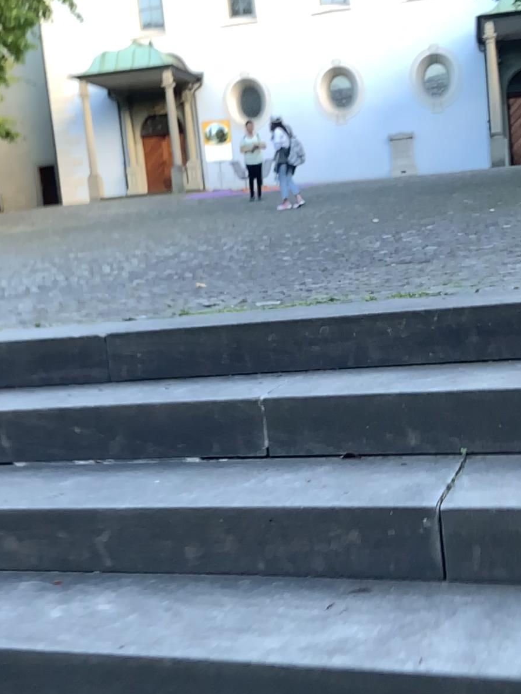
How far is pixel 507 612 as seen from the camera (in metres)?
1.61

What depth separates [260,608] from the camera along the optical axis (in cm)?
175

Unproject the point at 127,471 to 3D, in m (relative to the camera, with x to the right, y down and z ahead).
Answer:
(-0.31, 0.29, 2.22)

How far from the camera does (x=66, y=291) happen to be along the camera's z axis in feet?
14.8

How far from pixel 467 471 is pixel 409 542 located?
0.83 feet

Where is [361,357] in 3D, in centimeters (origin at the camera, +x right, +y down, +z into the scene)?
(26, 3, 239)

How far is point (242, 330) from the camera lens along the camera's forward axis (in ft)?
8.46

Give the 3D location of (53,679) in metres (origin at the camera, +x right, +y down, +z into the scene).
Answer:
(-0.36, 0.59, 1.71)

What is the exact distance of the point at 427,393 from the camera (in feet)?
6.83

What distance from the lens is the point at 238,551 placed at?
1.89 meters

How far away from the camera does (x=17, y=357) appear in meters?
2.87

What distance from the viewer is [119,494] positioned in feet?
6.70

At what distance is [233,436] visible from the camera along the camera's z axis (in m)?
2.25
